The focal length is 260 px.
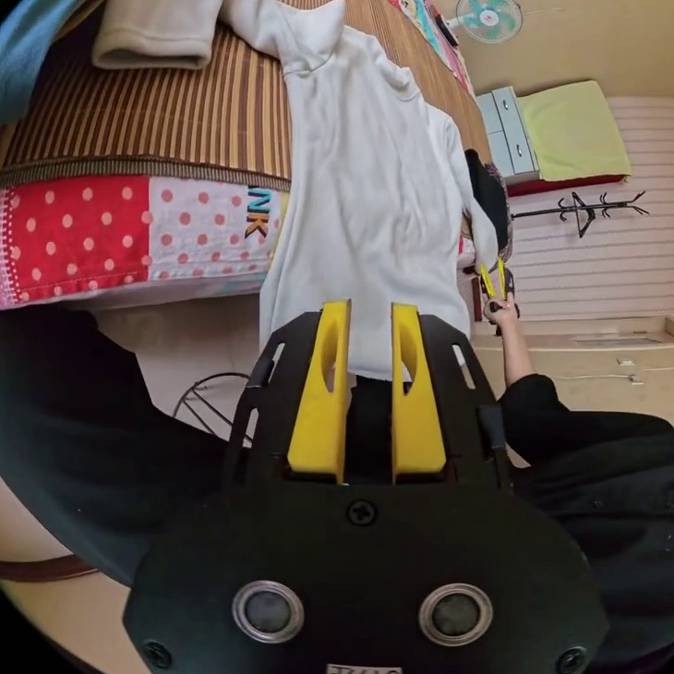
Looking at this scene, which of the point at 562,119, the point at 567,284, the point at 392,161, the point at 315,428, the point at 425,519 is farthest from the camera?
the point at 567,284

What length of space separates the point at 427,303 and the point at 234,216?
373mm

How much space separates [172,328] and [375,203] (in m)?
0.76

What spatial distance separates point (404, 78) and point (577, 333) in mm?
2678

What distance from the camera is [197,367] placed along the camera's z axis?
0.83m

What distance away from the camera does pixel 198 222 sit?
0.19 metres

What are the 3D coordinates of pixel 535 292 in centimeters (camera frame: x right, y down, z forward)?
(200.0, -42.1, 211.6)

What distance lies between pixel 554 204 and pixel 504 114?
3.229 feet

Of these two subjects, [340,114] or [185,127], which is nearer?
[185,127]

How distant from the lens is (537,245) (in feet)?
6.40

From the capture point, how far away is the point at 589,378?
3.275 ft

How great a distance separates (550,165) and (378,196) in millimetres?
2404

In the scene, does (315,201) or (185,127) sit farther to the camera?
(315,201)

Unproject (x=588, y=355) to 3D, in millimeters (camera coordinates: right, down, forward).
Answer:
(1676, 179, 1224)

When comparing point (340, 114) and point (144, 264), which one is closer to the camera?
point (144, 264)

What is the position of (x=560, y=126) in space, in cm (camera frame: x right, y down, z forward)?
(187.9, -179.8, 118.6)

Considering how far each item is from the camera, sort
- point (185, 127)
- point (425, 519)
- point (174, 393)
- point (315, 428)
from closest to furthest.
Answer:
point (425, 519), point (315, 428), point (185, 127), point (174, 393)

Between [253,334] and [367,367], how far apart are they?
26.01 inches

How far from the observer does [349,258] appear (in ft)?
1.03

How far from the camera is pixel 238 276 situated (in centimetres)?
26.4

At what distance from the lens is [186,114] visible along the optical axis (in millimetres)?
150

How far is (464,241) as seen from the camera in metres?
0.66

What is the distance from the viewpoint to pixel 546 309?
2.09 m
